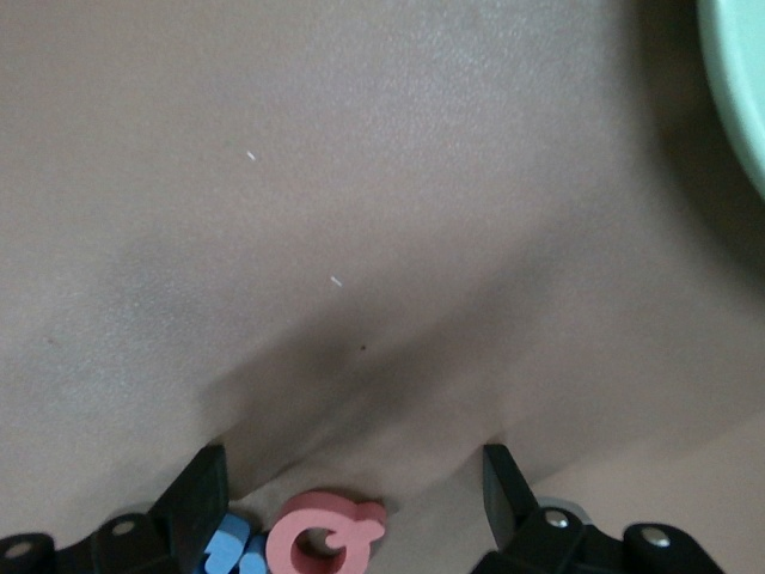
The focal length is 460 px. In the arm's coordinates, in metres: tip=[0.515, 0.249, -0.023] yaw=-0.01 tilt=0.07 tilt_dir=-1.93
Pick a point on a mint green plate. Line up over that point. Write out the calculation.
Mint green plate: pixel (732, 24)
Where the gripper would land: (354, 457)
Offset right in the image: about 0.088 m
Offset up in the image: about 0.126 m
Image right, in the arm's axes = (cos(yaw), sin(yaw)) = (cos(-0.01), sin(-0.01)) = (1.000, -0.010)
Image up, in the arm's axes = (-sin(yaw), cos(yaw)) = (0.010, 1.000)
Move = offset right * image right + offset up * image up = 0.088 * (1.000, -0.010) + 0.126 * (0.010, 1.000) = (0.089, 0.125) m
Goal = tip + move = (0.515, 0.249) + (0.089, 0.125) = (0.604, 0.374) m
Length of the move = sqrt(0.089^2 + 0.125^2) = 0.153 m
Lined up to begin with (within 0.02 m)? 0.153 >= 0.02, so no
